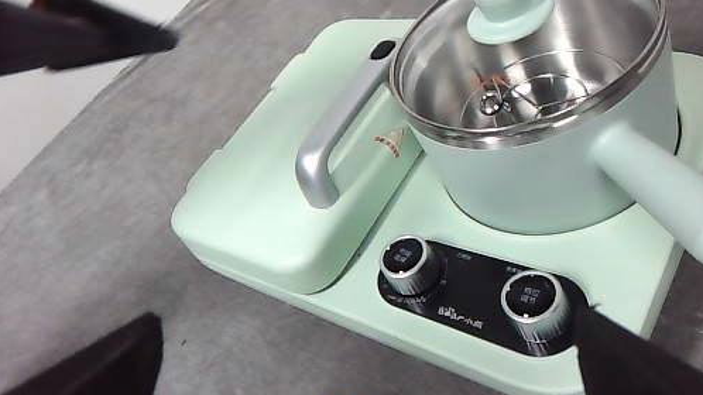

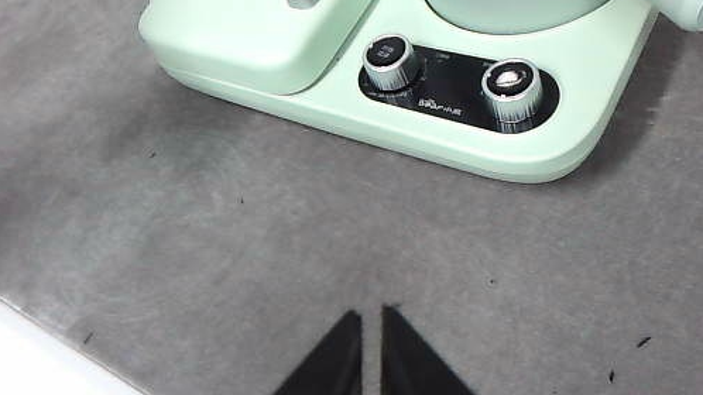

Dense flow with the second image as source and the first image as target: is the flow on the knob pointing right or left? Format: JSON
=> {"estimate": "right"}
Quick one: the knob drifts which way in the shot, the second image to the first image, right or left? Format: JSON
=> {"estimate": "right"}
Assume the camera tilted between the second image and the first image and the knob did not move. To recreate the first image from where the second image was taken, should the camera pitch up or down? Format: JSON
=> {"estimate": "up"}
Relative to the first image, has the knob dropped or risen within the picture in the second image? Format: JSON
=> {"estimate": "risen"}
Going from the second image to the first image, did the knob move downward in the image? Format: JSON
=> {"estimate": "yes"}
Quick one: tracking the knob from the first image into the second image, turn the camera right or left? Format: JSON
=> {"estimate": "left"}
